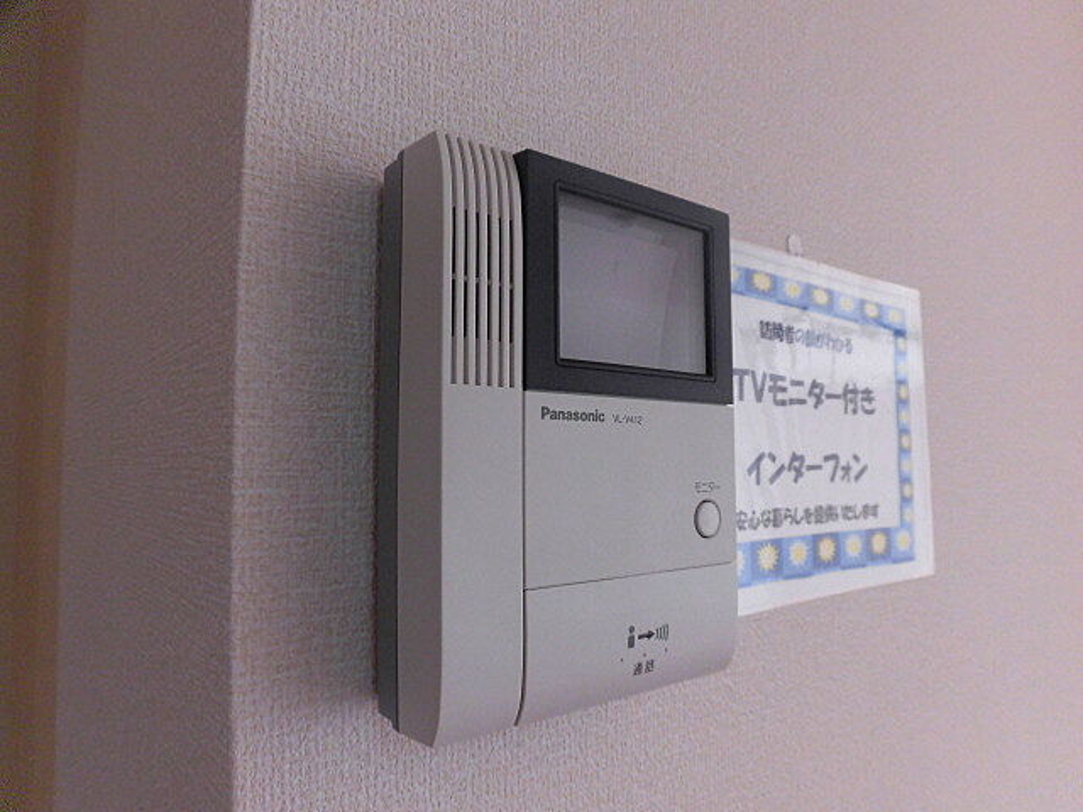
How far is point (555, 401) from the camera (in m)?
0.28
